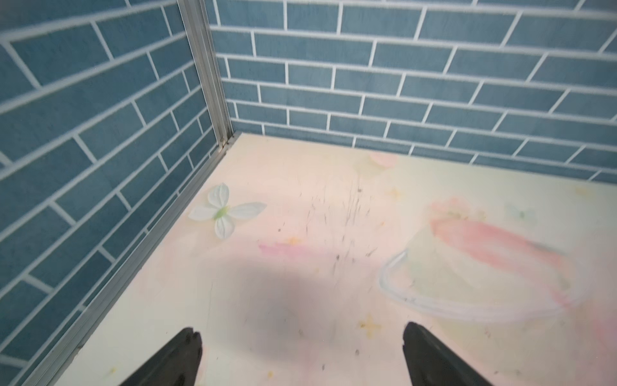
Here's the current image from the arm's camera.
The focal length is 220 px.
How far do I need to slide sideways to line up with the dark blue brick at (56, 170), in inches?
Close to 10.4in to the left.
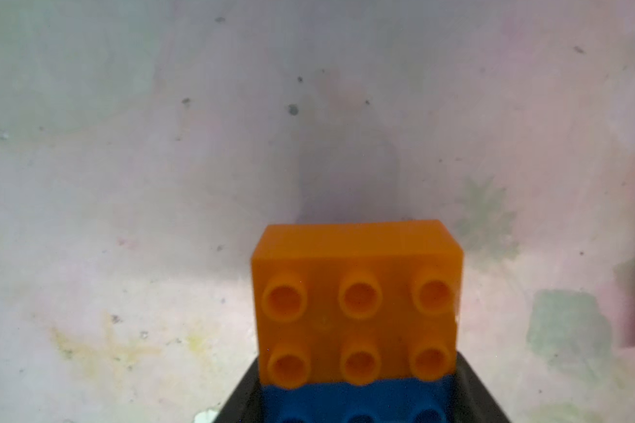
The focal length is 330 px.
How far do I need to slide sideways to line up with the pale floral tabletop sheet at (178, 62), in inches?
Close to 2.0in to the left.
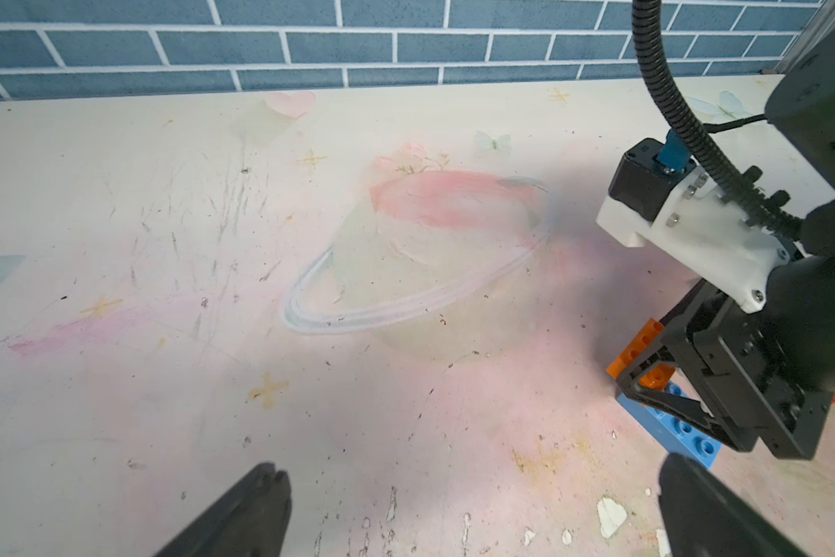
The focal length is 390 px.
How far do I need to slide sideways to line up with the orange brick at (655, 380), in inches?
Close to 4.3in to the right.
